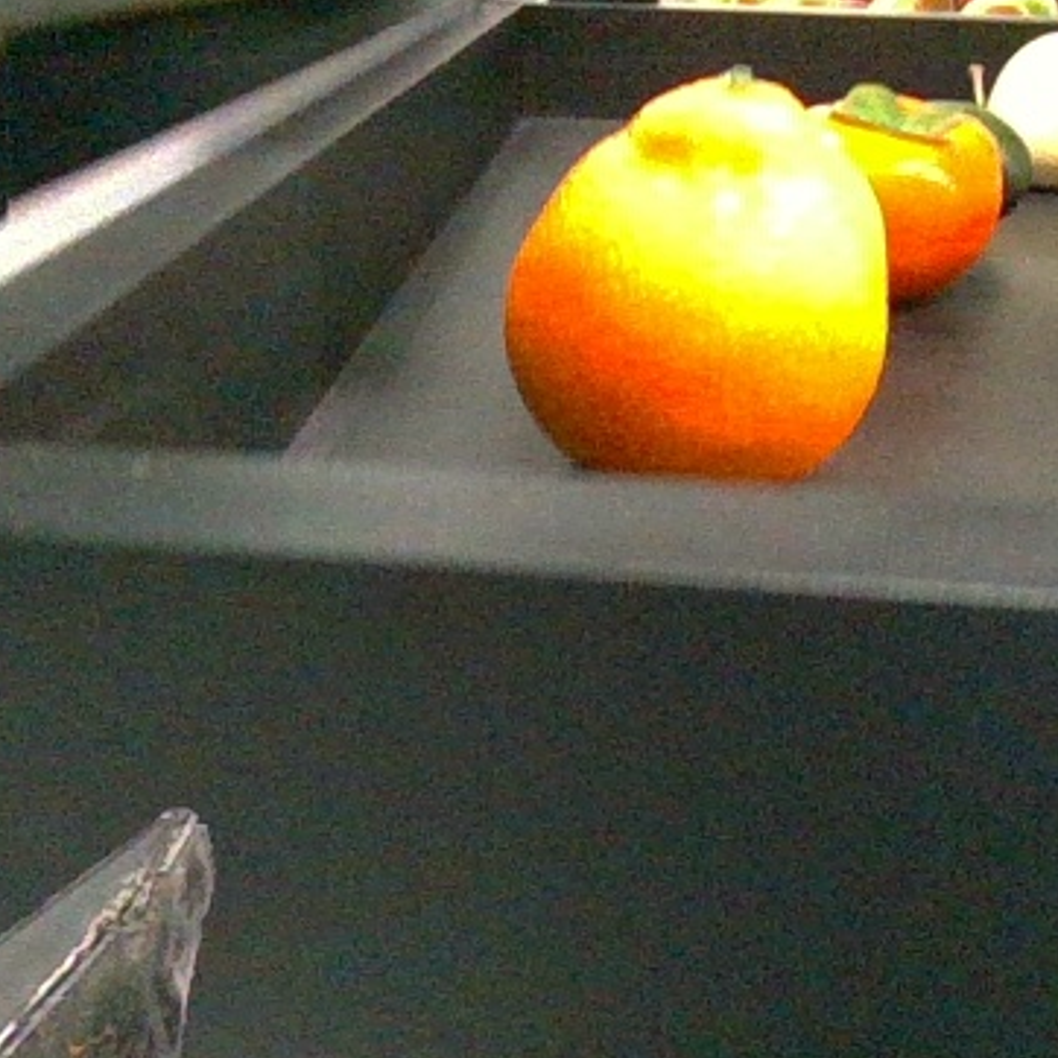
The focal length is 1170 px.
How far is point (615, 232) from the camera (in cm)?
23.7
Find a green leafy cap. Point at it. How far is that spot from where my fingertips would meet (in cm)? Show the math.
Where the fingertips would meet: at (669, 858), depth ≈ 10.2 cm
Green leafy cap: at (892, 112), depth ≈ 40.8 cm
Forward = object depth - fingertip depth = 40.8 - 10.2 = 30.6 cm
Right of the fingertips ≈ 10.6 cm
Down from the fingertips ≈ -19.8 cm
Straight-line distance = √(forward² + right² + down²) = √(30.6² + 10.6² + (-19.8)²) = 38.0 cm
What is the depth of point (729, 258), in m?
0.23
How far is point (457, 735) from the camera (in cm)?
14.7
